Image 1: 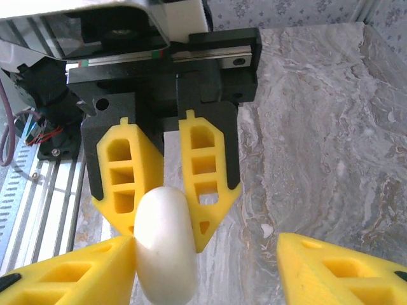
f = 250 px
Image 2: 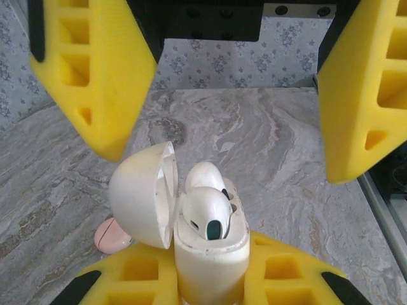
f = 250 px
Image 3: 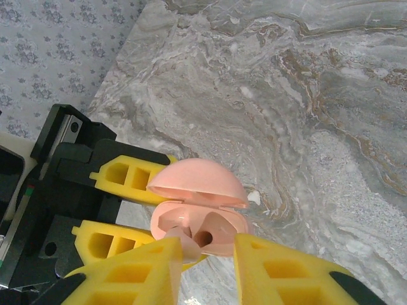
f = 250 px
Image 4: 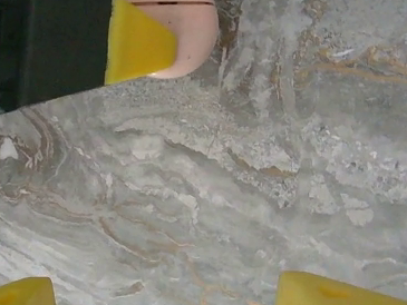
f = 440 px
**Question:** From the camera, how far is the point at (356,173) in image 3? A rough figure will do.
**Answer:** It's 0.30 meters away.

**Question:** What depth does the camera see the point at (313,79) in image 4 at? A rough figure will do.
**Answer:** Its depth is about 0.22 meters.

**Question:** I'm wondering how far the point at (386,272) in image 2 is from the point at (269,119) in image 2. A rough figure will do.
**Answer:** Somewhere around 0.32 meters.

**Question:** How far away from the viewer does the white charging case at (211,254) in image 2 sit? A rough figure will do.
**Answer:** About 0.05 meters from the camera.

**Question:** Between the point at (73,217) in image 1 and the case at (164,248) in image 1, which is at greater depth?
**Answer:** I'd go with the point at (73,217) in image 1.

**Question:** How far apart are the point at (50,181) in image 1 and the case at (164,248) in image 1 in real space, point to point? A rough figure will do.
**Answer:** Straight line: 0.43 meters.

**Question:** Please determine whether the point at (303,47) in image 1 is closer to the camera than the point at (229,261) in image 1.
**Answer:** No.

